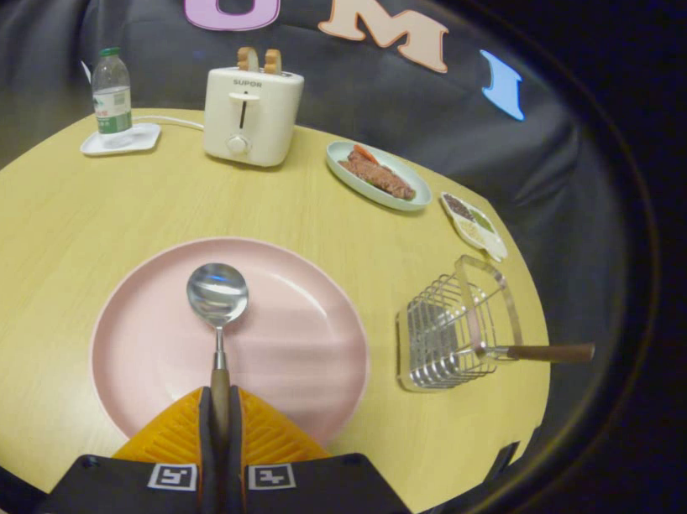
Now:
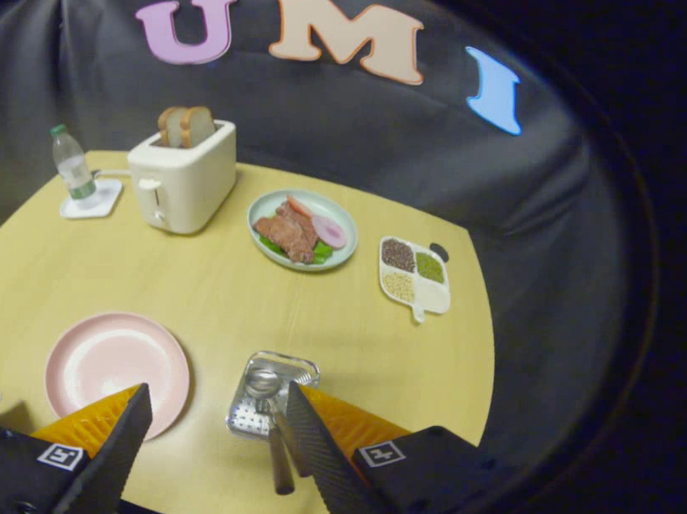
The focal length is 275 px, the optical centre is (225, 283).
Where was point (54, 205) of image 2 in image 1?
[72, 146]
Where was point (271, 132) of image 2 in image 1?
[313, 95]
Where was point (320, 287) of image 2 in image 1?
[414, 226]
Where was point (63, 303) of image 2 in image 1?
[101, 245]
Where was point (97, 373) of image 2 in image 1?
[192, 340]
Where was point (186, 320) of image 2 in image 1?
[304, 255]
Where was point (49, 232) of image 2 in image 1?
[67, 172]
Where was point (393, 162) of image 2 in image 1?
[424, 132]
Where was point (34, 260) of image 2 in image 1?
[45, 201]
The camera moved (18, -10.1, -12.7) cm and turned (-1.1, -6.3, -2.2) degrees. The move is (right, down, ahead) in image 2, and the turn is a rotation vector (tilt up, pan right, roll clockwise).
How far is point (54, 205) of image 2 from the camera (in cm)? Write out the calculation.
Same point in image 1: (72, 146)
Lens distortion: too large to triangulate
Depth ~ 57.3 cm
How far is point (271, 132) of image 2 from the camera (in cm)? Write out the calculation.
Same point in image 1: (313, 95)
Lens distortion: too large to triangulate
Depth ~ 60.3 cm
